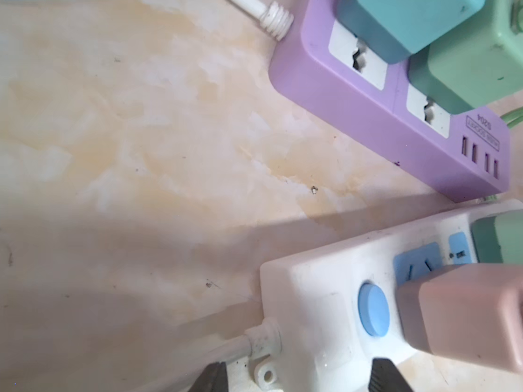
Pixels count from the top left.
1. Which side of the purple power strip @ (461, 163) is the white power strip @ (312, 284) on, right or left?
left
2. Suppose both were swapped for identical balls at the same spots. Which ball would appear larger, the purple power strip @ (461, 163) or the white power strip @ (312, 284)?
the white power strip
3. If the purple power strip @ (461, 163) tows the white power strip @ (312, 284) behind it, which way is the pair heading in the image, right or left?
right
